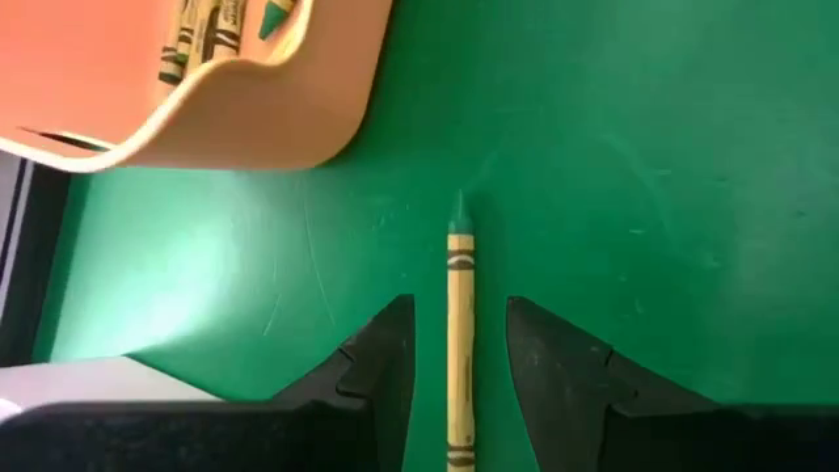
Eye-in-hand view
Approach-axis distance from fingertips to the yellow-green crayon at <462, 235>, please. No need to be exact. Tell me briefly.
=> Approximately 3 centimetres.
